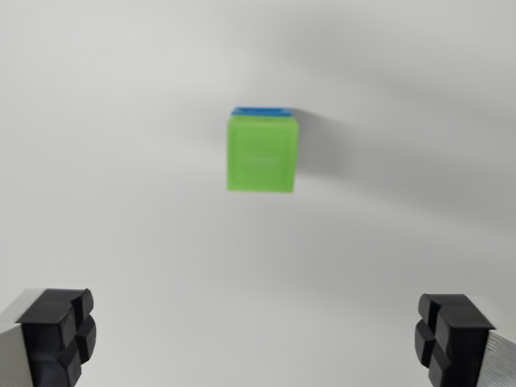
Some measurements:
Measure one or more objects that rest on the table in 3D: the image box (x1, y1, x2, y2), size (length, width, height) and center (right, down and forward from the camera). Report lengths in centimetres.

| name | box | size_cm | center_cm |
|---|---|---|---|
| green and blue box | [227, 107, 298, 192] | [5.8, 5.3, 10.6] | [0.5, -4.5, 36.6] |

